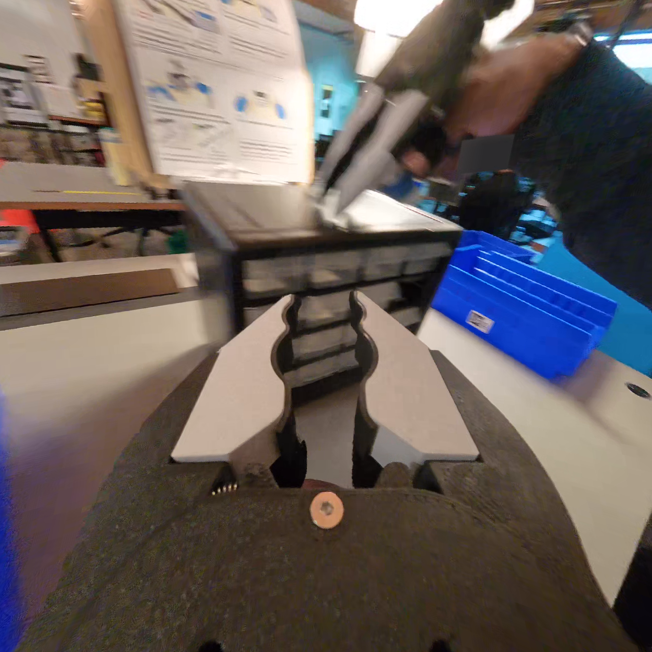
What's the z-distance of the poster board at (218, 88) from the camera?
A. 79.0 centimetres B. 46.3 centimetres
B
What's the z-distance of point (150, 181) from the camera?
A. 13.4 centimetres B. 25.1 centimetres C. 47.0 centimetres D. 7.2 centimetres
C
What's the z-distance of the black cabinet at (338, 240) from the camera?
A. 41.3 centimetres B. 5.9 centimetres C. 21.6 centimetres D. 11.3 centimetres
C
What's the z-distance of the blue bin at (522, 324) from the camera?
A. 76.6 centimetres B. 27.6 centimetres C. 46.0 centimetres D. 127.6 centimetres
C
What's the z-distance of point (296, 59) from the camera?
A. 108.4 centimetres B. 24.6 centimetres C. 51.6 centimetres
C
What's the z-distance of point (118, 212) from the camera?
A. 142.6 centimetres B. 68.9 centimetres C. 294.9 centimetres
A
